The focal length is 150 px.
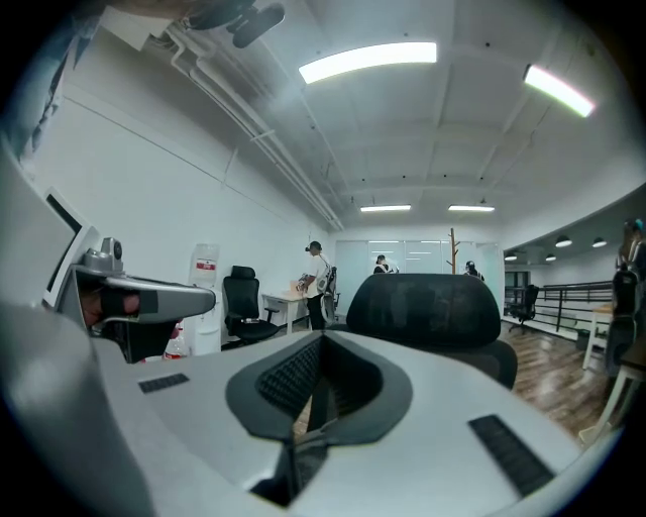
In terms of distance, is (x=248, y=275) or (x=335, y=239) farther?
(x=335, y=239)

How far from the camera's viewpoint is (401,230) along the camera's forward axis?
413.9 centimetres

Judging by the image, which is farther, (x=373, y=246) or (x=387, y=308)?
(x=373, y=246)

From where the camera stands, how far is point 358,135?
2306mm

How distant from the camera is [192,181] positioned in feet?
3.996

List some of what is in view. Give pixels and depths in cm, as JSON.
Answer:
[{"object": "headrest", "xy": [434, 303], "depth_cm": 28.7}]

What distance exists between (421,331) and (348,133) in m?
3.145

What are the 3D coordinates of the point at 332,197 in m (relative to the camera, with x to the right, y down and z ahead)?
(0.254, -1.758, 4.258)

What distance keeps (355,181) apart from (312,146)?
4.931 ft

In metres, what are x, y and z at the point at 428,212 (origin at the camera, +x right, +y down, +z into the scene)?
(3.103, -1.332, 3.886)

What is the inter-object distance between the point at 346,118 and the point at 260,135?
1.503m

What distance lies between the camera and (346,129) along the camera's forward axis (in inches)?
86.62

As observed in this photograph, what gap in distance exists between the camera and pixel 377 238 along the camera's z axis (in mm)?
4363

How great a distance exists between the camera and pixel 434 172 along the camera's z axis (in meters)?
2.842

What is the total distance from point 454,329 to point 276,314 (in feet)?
8.880

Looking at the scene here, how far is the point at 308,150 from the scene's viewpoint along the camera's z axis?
274.7cm

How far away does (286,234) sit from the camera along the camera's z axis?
2.854 m

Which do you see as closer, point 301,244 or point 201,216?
point 201,216
